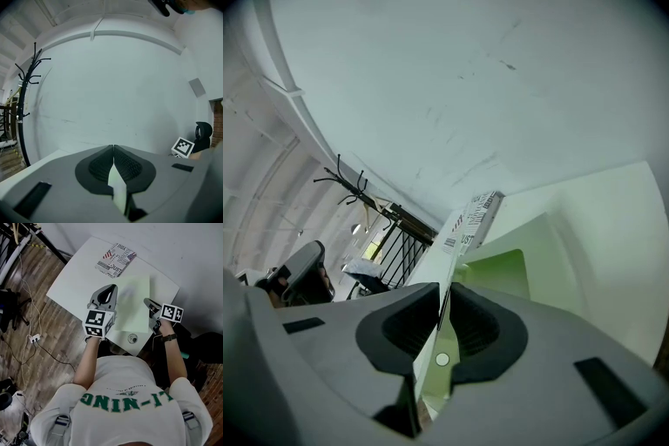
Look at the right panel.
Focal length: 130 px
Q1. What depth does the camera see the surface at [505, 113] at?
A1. Maybe 0.209 m.

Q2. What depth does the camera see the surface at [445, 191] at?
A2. Maybe 0.647 m.

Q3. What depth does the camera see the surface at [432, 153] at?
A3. Maybe 0.443 m.

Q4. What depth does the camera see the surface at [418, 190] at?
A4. Maybe 0.834 m.

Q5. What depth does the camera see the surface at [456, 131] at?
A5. Maybe 0.311 m.

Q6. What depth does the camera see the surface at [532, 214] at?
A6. Maybe 0.289 m.

